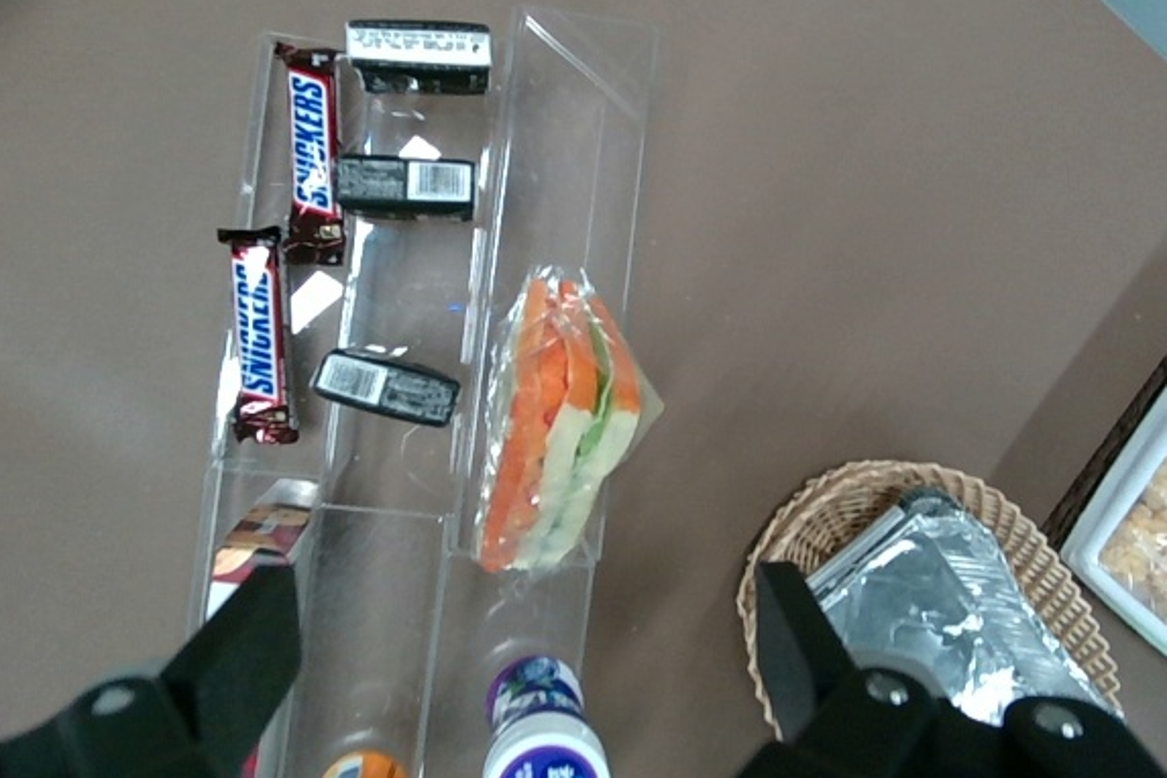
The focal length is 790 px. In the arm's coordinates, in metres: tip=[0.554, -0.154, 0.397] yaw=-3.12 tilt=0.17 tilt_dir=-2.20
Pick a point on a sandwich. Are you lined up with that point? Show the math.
Sandwich: at (565, 422)
Where the gripper would land: (521, 433)
Offset right in the picture ≈ 0.017 m
Offset up in the picture ≈ 0.006 m
Picture right, in the arm's axes = (cos(yaw), sin(yaw)) = (cos(-3.12), sin(-3.12)) = (-1.000, -0.022)
Picture up, in the arm's axes = (-sin(yaw), cos(yaw)) = (0.022, -1.000)
Move = offset right × picture right + offset up × picture up = 0.017 × (-1.000, -0.022) + 0.006 × (0.022, -1.000) = (-0.017, -0.006) m
New position = tip + move = (0.554, -0.154) + (-0.017, -0.006) = (0.537, -0.160) m
Length of the move = √((-0.017)² + (-0.006)²) = 0.018 m
Lined up (within 0.02 m)? 0.018 < 0.02, so yes
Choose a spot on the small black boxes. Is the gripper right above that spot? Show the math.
Small black boxes: at (387, 387)
Where the gripper would land: (521, 433)
Offset right in the picture ≈ -0.067 m
Offset up in the picture ≈ 0.010 m
Picture right, in the arm's axes = (cos(yaw), sin(yaw)) = (cos(-3.12), sin(-3.12)) = (-1.000, -0.022)
Picture up, in the arm's axes = (-sin(yaw), cos(yaw)) = (0.022, -1.000)
Move = offset right × picture right + offset up × picture up = -0.067 × (-1.000, -0.022) + 0.010 × (0.022, -1.000) = (0.067, -0.009) m
New position = tip + move = (0.554, -0.154) + (0.067, -0.009) = (0.621, -0.163) m
Length of the move = √(0.067² + (-0.009)²) = 0.068 m
Lined up (within 0.02 m)? 0.068 ≥ 0.02, so no
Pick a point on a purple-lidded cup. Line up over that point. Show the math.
Purple-lidded cup: at (534, 707)
Where the gripper would land: (521, 433)
Offset right in the picture ≈ 0.004 m
Offset up in the picture ≈ -0.130 m
Picture right, in the arm's axes = (cos(yaw), sin(yaw)) = (cos(-3.12), sin(-3.12)) = (-1.000, -0.022)
Picture up, in the arm's axes = (-sin(yaw), cos(yaw)) = (0.022, -1.000)
Move = offset right × picture right + offset up × picture up = 0.004 × (-1.000, -0.022) + (-0.130) × (0.022, -1.000) = (-0.007, 0.130) m
New position = tip + move = (0.554, -0.154) + (-0.007, 0.130) = (0.547, -0.024) m
Length of the move = √((-0.007)² + 0.130²) = 0.130 m
Lined up already (within 0.02 m)? 0.130 ≥ 0.02, so no
